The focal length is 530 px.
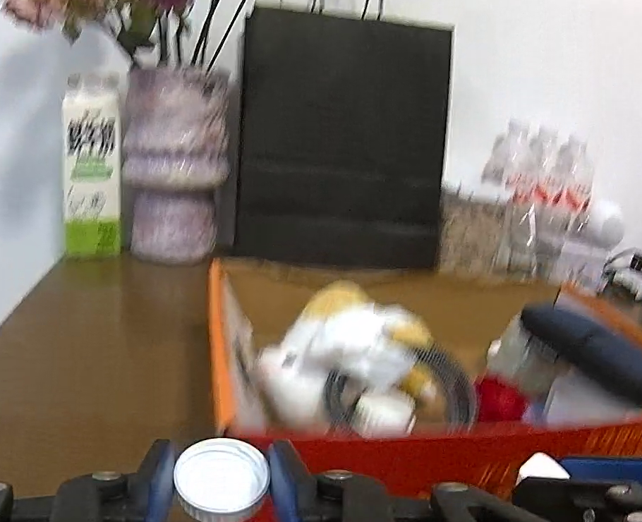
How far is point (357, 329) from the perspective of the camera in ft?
0.950

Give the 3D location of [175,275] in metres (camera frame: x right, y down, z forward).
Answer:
(-0.165, 0.015, 0.583)

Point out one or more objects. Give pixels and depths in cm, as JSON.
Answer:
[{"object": "brown wooden table", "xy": [87, 360], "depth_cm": 37.4}, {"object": "green-and-white milk carton", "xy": [91, 173], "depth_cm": 60.2}]

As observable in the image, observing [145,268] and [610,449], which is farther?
[145,268]

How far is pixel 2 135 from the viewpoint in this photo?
2.149ft

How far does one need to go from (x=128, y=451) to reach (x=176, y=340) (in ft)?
0.510

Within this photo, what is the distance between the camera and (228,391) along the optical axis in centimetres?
21.9

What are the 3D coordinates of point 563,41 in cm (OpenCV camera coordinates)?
(41.1, -36.6, 75.3)

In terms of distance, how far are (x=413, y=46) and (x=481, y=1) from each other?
219 mm

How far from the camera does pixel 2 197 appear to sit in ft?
2.226

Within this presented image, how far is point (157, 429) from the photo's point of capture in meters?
0.303

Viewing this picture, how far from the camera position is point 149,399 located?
333mm

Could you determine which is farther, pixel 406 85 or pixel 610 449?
pixel 406 85

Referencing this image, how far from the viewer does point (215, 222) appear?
675 mm

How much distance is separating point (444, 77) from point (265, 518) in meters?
0.565

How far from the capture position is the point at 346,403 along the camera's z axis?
0.947 feet

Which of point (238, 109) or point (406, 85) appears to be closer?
point (406, 85)

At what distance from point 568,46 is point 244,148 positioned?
22.58 inches
